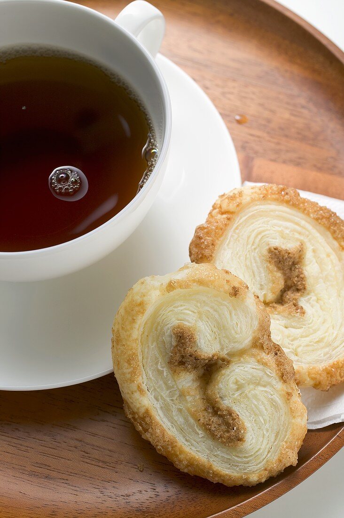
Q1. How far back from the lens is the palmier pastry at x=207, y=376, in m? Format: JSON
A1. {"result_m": 0.244}

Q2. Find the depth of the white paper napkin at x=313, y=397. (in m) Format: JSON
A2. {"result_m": 0.255}

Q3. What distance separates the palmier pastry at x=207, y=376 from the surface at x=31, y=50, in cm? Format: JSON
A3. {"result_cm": 13.1}

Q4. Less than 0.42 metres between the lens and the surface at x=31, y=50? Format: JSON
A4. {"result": true}

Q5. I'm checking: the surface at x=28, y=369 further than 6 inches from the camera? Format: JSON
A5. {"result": true}

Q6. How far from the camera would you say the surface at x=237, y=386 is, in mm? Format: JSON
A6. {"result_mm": 239}

